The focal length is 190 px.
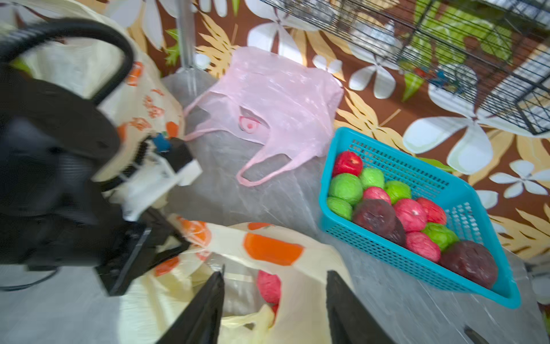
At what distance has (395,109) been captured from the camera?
484 millimetres

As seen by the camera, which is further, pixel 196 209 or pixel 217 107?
pixel 217 107

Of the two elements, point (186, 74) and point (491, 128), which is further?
point (186, 74)

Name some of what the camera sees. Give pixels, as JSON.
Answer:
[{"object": "red apple", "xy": [268, 287]}]

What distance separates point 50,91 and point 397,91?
56.8 cm

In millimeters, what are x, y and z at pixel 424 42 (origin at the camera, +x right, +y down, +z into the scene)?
(303, -241, 386)

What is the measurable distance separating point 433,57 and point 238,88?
432mm

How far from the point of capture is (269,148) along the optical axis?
0.448m

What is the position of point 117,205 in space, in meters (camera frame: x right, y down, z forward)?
(-0.154, 0.031, 0.190)

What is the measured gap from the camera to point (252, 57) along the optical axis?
50.4cm

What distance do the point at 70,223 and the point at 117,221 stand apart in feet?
0.109

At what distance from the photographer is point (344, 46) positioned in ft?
1.523

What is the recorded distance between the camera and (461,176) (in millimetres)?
492

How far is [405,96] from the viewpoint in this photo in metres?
0.458

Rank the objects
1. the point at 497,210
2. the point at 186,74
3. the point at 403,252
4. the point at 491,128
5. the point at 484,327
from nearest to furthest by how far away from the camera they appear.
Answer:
1. the point at 403,252
2. the point at 484,327
3. the point at 491,128
4. the point at 497,210
5. the point at 186,74

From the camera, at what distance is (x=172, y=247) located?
0.836ft

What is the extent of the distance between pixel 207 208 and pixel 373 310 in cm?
35.8

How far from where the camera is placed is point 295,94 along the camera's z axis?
18.77 inches
